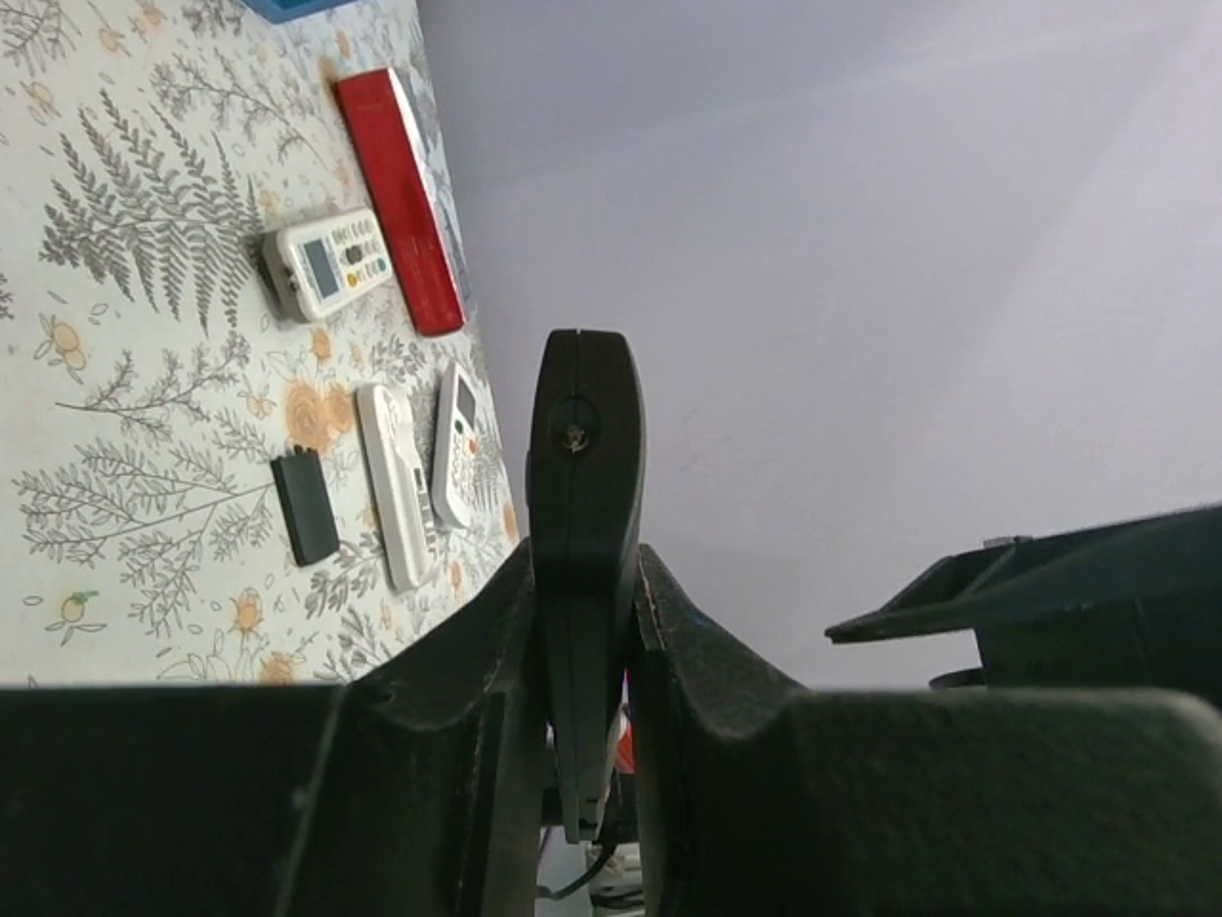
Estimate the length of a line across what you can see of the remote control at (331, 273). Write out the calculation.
Physical size: about 4.8 cm
Opposite edges: (315, 222), (343, 307)
Size in pixels = sqrt((343 - 315)^2 + (307 - 222)^2) = 89 px
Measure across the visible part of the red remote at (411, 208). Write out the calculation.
Physical size: about 18.5 cm
Opposite edges: (367, 73), (452, 331)
Size in pixels = sqrt((452 - 367)^2 + (331 - 73)^2) = 272 px
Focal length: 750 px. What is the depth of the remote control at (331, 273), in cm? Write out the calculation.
Distance = focal length * physical size / size in pixels = 750 * 4.8 / 89 = 40.4 cm
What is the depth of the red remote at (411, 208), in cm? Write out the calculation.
Distance = focal length * physical size / size in pixels = 750 * 18.5 / 272 = 51.0 cm
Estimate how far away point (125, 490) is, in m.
0.272
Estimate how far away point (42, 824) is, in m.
0.031
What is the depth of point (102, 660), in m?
0.248
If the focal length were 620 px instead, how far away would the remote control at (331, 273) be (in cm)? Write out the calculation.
Distance = focal length * physical size / size in pixels = 620 * 4.8 / 89 = 33.4 cm
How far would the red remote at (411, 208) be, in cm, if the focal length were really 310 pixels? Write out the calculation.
Distance = focal length * physical size / size in pixels = 310 * 18.5 / 272 = 21.1 cm
